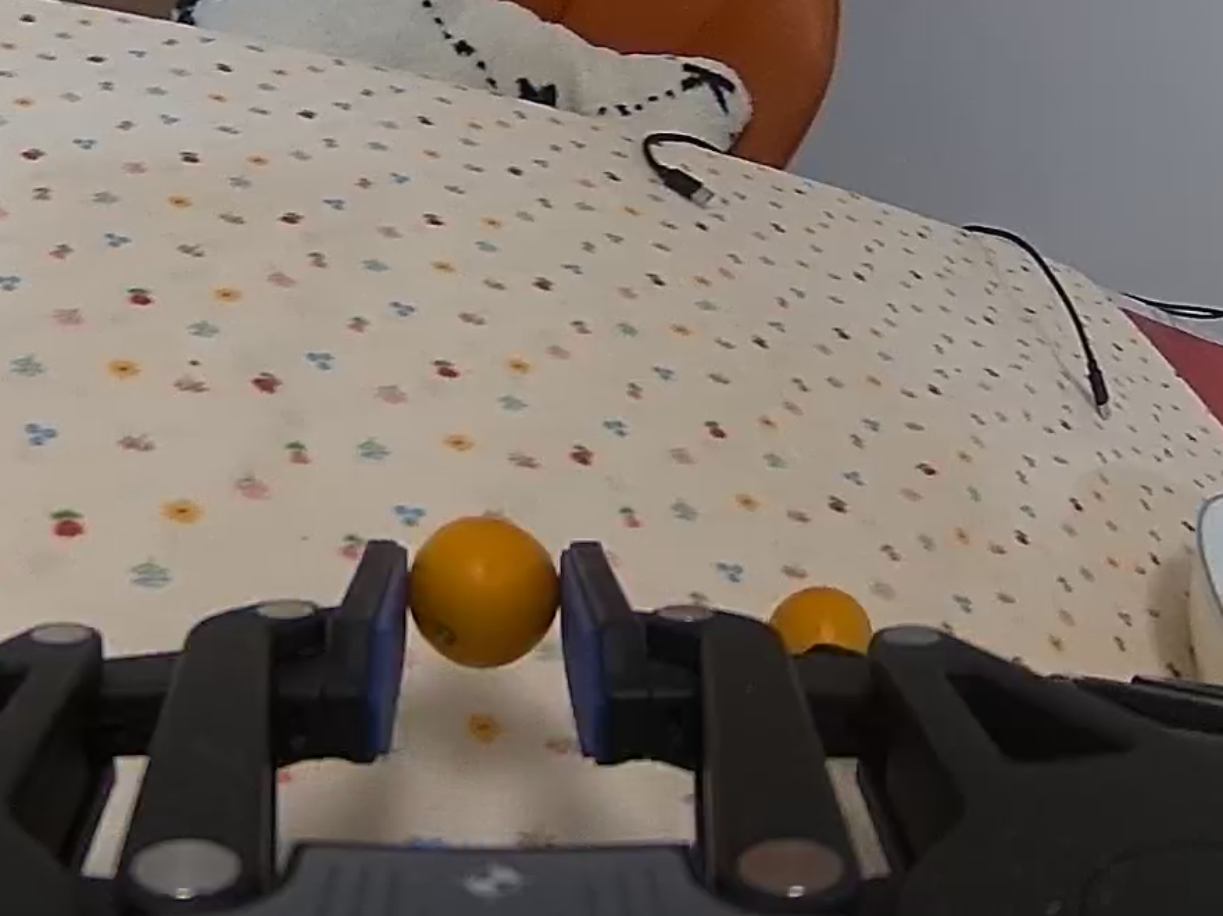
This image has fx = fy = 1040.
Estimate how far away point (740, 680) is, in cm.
8.9
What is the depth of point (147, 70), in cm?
39.2
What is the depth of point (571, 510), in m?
0.267
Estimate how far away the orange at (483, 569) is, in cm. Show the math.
True size ≈ 2.3 cm
Endpoints: (483, 516), (483, 666)
Apparent size = 666 − 516 = 150 px
Depth = focal length × true size ÷ apparent size = 1040 × 2.3 ÷ 150 = 15.9 cm
